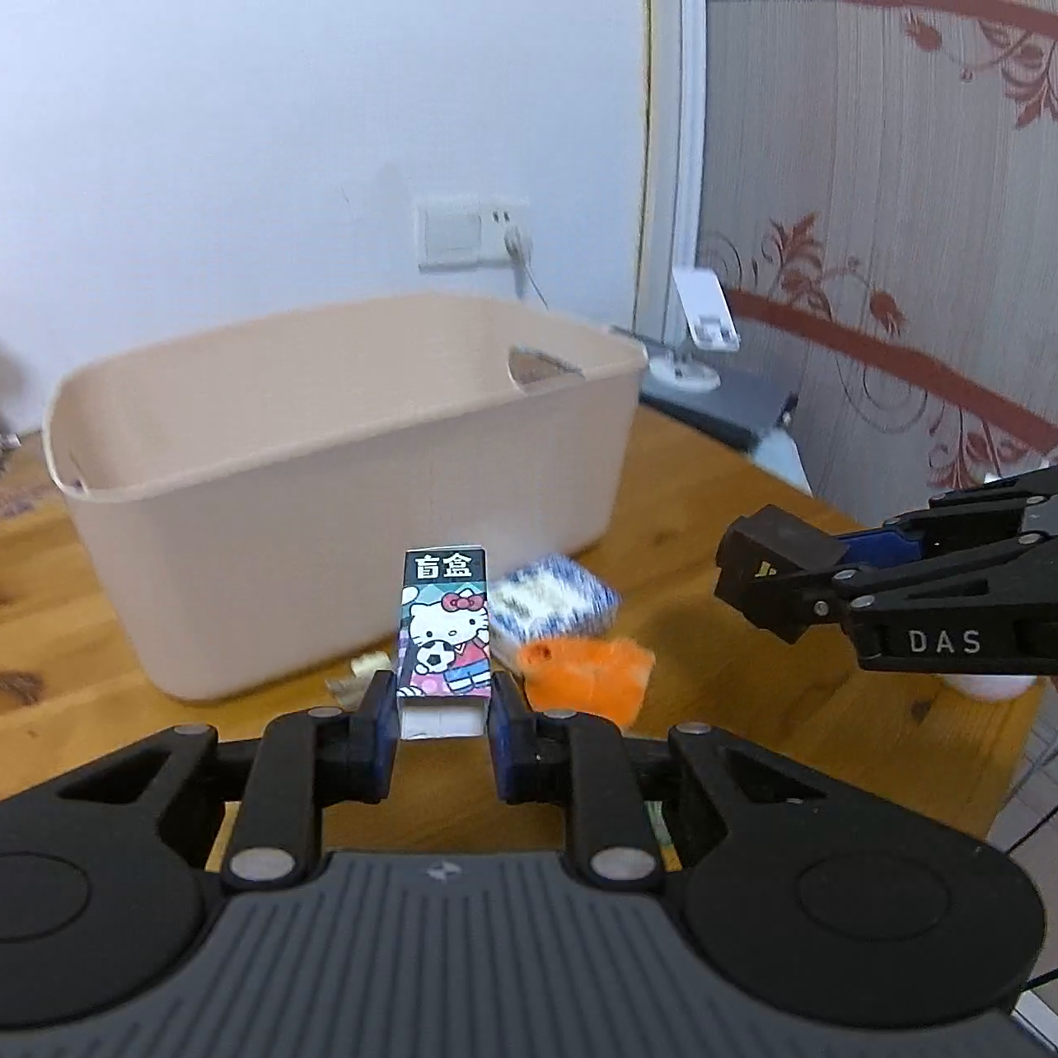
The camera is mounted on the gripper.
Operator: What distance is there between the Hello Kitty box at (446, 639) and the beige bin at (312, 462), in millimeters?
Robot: Approximately 92 millimeters.
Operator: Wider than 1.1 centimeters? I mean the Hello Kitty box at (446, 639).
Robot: Yes
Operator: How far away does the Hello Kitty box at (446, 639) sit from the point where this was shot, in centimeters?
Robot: Close to 15.4 centimeters.
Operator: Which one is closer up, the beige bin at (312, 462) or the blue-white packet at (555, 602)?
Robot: Going with the beige bin.
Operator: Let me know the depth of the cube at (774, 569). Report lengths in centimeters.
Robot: Somewhere near 20.2 centimeters.
